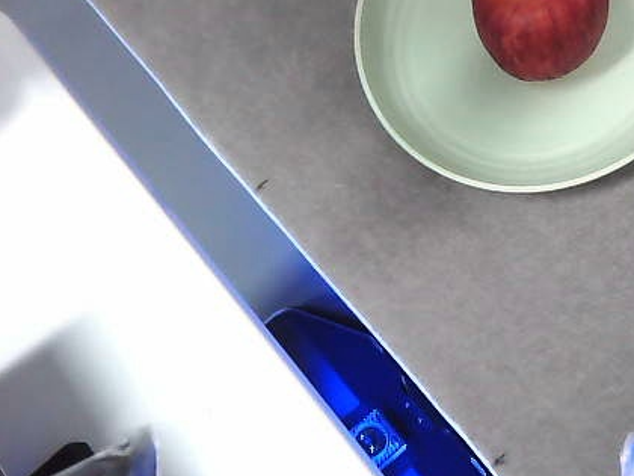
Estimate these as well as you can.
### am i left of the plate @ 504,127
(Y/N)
Y

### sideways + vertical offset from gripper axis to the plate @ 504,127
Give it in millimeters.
65 right / 34 up

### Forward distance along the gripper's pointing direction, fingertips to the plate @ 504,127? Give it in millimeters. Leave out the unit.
298

